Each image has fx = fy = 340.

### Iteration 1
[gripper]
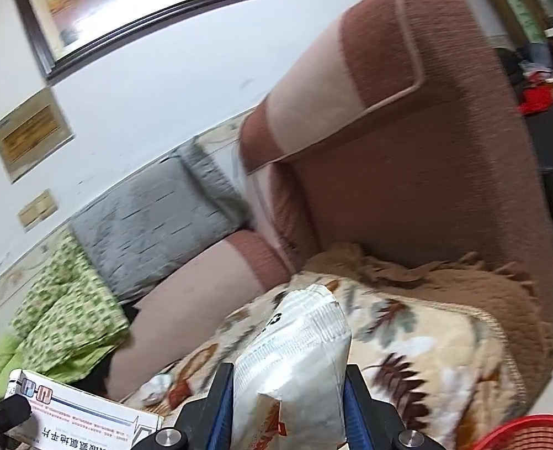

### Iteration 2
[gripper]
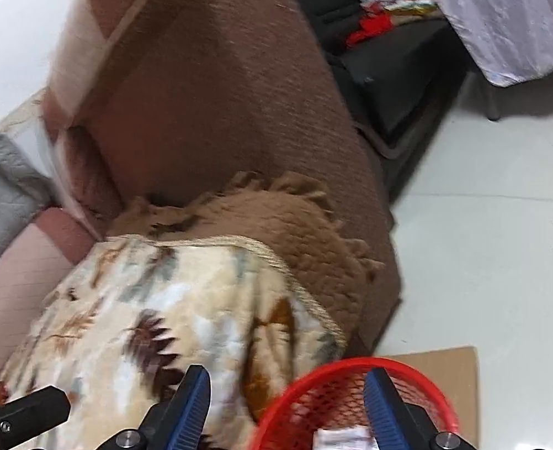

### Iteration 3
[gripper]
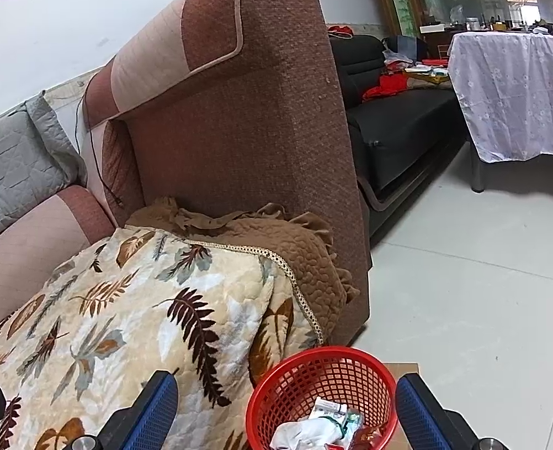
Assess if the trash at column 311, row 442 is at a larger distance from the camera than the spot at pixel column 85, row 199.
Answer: no
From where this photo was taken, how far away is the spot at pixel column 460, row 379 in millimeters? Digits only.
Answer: 655
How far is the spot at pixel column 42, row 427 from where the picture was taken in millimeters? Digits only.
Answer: 330
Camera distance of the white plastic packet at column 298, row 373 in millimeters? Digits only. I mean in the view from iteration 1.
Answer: 96
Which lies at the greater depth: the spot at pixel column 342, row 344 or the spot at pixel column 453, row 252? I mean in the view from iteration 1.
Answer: spot at pixel column 453, row 252
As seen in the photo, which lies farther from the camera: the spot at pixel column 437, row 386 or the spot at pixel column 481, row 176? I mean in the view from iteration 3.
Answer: spot at pixel column 481, row 176
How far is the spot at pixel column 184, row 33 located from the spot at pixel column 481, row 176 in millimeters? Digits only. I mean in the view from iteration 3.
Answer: 1441
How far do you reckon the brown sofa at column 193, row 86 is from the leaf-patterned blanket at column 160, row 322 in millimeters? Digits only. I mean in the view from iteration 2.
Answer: 337
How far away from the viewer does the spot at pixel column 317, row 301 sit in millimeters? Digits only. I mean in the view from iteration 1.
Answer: 118
